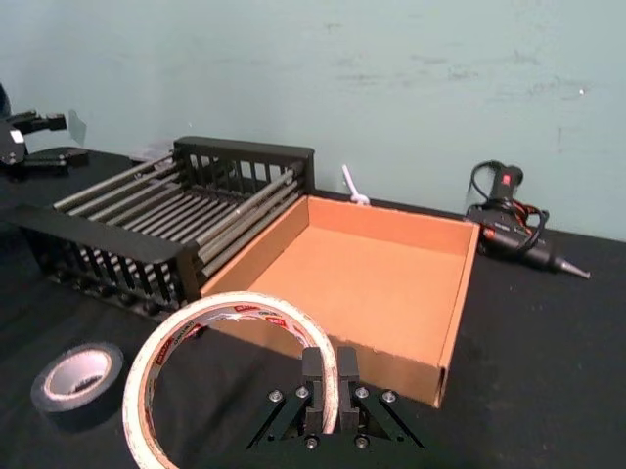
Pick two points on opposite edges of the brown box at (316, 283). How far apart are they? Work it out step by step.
True span ≈ 20.2 cm
Edges: (227, 264), (460, 316)
Span in the image = √((460 - 227)² + (316 - 264)²) = 239 px
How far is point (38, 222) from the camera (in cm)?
34.1
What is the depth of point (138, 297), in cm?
35.2
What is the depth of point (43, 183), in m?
0.677
